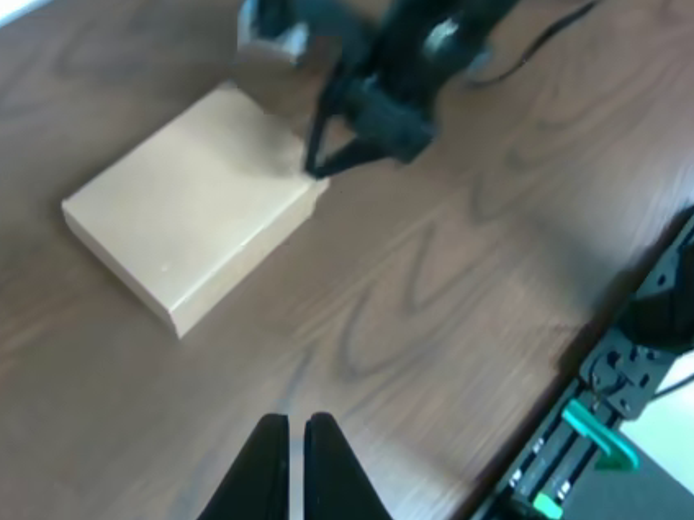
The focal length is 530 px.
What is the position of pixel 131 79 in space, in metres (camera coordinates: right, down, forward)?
(-0.253, -0.213, 0.598)

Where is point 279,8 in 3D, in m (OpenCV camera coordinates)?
(-0.038, -0.138, 0.287)

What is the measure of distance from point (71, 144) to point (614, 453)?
0.631 meters

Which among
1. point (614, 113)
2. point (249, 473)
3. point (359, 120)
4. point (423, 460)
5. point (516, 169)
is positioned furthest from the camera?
point (614, 113)

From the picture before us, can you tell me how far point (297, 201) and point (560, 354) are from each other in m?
0.322

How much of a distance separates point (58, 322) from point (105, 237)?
128 millimetres

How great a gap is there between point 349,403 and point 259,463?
0.453 meters

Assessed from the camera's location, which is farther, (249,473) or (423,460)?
(423,460)

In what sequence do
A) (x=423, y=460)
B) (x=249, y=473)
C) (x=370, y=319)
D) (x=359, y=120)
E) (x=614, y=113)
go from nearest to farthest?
(x=249, y=473)
(x=359, y=120)
(x=423, y=460)
(x=370, y=319)
(x=614, y=113)

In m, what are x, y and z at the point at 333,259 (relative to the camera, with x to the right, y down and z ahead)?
(-0.016, -0.001, 0.564)

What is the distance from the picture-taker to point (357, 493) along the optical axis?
6.6 cm

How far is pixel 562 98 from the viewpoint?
2.354ft

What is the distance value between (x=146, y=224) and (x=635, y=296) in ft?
1.637

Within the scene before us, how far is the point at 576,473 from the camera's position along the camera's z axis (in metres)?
0.514

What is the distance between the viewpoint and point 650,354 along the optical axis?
56.7cm

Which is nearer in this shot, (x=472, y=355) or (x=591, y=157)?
(x=472, y=355)

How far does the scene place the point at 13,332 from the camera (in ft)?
1.540

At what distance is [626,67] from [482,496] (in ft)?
1.983

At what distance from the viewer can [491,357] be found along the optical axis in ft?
1.838

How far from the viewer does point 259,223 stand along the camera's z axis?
0.448m

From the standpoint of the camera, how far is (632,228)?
66.0cm

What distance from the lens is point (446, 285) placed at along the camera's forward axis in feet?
1.903
